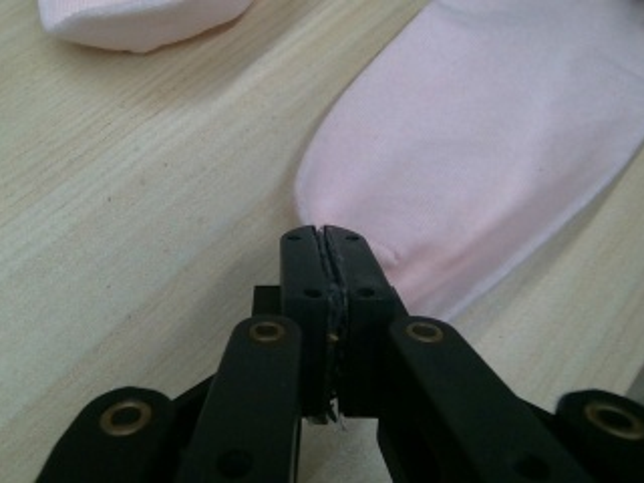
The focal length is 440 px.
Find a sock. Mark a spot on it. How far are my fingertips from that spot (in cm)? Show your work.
Where the fingertips would meet: pixel (319, 270), depth: about 11.4 cm
Sock: pixel (135, 25), depth: about 11.4 cm
Forward = object depth - fingertip depth = 11.4 - 11.4 = 0.0 cm
Right of the fingertips: about -4.8 cm
Down from the fingertips: about -6.4 cm
Total distance = sqrt(forward^2 + right^2 + down^2) = sqrt(0.0^2 + (-4.8)^2 + (-6.4)^2) = 8.0 cm
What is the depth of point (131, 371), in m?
0.104
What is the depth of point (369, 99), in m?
0.134
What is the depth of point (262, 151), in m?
0.125
